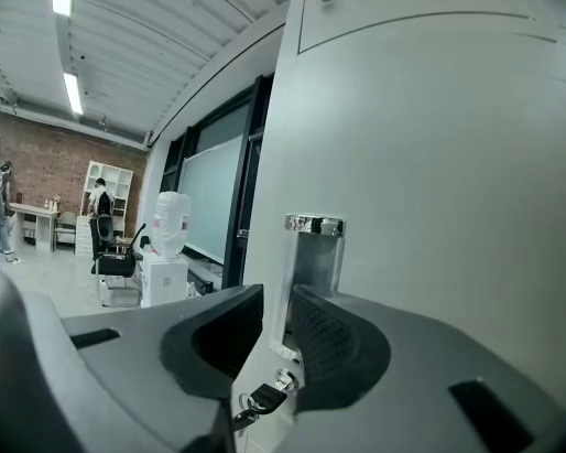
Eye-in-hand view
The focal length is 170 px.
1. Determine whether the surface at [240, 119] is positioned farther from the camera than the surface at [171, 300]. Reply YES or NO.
YES
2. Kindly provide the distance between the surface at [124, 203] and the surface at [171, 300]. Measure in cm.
338.4 cm
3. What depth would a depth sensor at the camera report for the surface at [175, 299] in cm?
108.9 cm
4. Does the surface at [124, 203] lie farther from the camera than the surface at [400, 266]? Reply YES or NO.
YES
